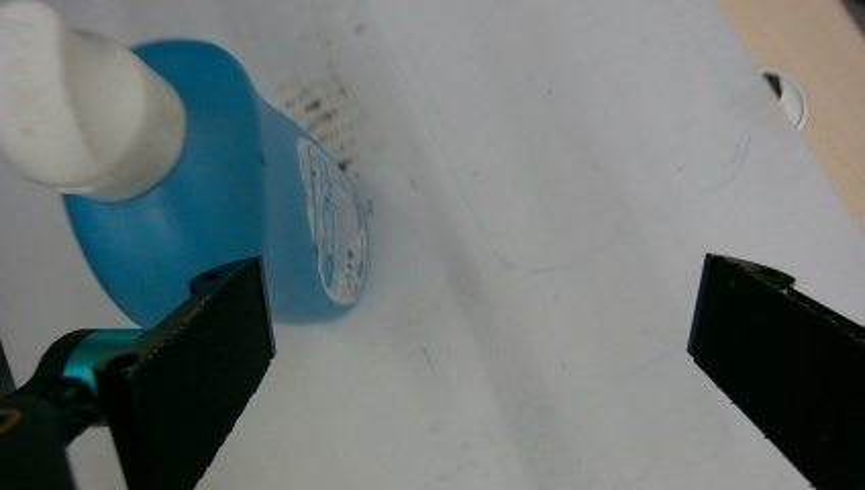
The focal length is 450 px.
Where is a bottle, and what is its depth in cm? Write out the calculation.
Location: (202, 186)
Edge pixels: (80, 241), (253, 89)
Span in the image = √((253 − 80)² + (241 − 89)²) = 230 px
True span ≈ 5.9 cm
Depth = focal length × true span ÷ span in the image = 450 × 5.9 ÷ 230 = 11.5 cm
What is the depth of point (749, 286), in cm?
8.0
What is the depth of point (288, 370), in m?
0.266
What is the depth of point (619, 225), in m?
0.270
